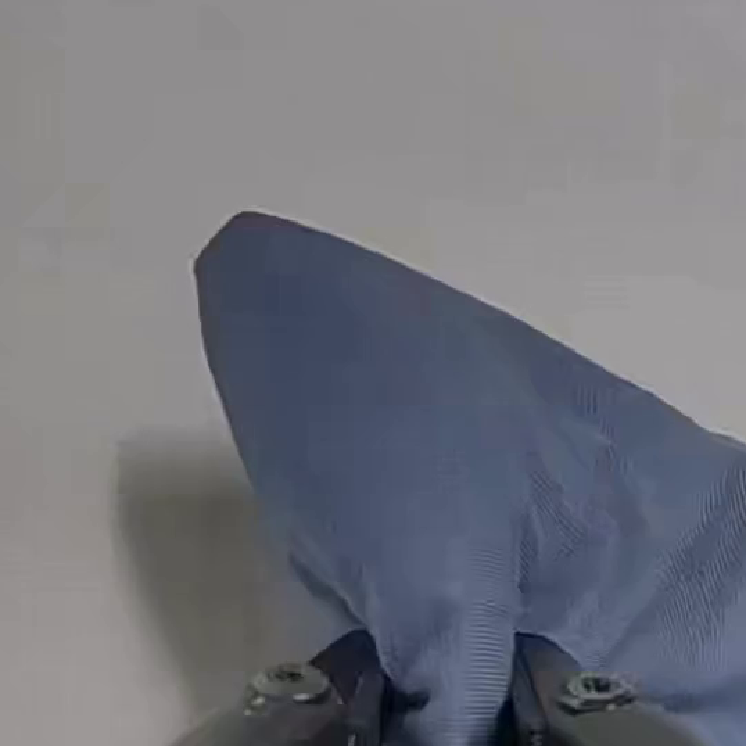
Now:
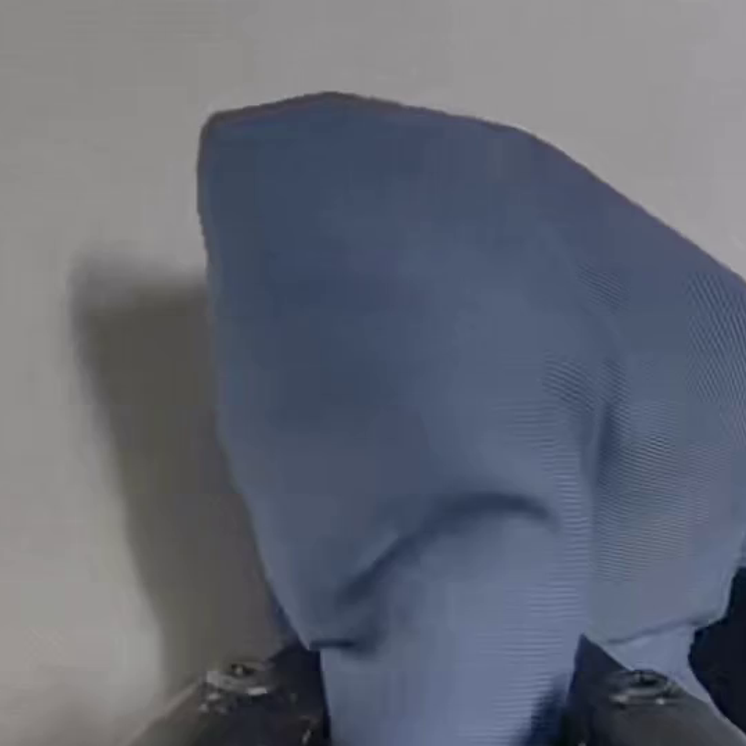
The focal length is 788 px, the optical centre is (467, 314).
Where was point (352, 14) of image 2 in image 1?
out of view
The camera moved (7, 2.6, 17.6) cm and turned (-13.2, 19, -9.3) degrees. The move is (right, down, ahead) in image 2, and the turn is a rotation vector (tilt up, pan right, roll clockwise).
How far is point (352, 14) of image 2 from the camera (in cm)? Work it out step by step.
Match in image 1: out of view, so can't triangulate
Depth by eye: about 17.2 cm
